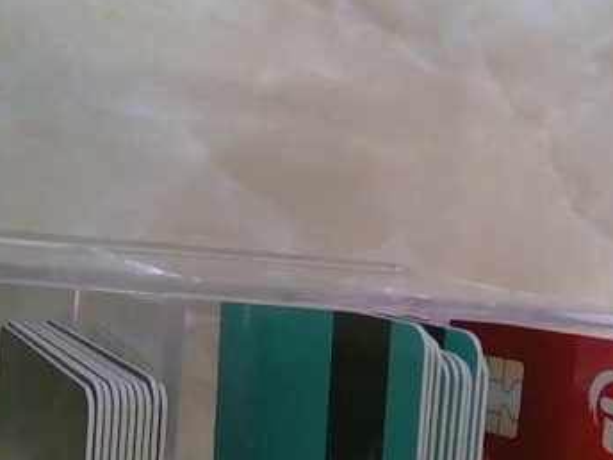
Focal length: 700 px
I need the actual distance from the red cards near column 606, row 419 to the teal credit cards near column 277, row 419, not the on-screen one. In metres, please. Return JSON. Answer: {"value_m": 0.047}
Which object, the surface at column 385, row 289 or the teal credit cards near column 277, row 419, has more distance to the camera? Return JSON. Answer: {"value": "surface at column 385, row 289"}
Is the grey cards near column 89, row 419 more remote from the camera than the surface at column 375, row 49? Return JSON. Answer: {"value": false}
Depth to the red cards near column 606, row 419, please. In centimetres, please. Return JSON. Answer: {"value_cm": 8.7}
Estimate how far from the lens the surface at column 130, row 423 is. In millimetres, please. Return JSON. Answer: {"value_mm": 88}
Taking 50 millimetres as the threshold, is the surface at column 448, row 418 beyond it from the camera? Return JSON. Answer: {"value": true}
